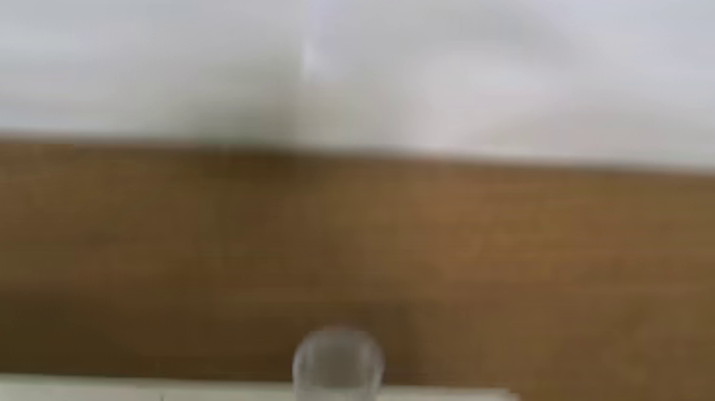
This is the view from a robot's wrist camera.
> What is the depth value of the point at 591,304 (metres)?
0.282 m.
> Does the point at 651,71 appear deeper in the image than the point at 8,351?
Yep.
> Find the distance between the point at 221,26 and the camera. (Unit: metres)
0.251 m.
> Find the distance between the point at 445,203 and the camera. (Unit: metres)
0.302 m.
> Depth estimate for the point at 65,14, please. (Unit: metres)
0.242 m.
